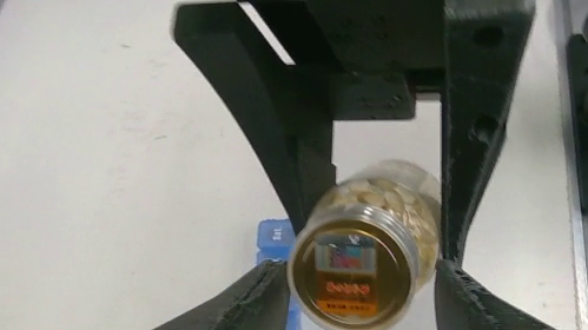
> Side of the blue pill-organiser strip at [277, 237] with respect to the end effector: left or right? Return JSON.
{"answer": "left"}
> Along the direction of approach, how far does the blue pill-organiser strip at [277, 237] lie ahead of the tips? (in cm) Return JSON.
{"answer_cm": 16.5}
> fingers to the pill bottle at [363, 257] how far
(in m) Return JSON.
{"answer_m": 0.014}
